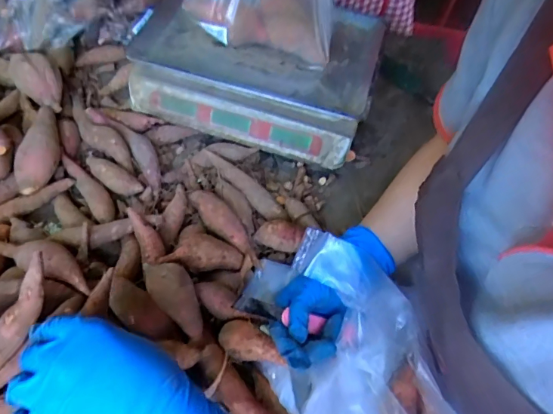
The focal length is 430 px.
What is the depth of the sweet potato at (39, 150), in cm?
57.3
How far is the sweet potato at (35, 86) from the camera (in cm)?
62.4
